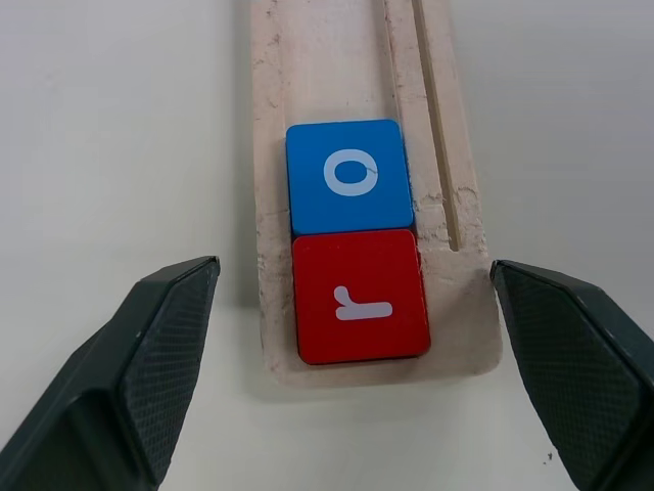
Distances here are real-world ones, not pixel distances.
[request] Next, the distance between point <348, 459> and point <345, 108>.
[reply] About 9.8 centimetres
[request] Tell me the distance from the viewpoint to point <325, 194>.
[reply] About 10.2 centimetres
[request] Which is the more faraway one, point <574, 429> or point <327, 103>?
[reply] Point <327, 103>
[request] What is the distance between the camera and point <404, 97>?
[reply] About 11.6 centimetres
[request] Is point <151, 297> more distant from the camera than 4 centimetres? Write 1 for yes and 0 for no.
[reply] 1
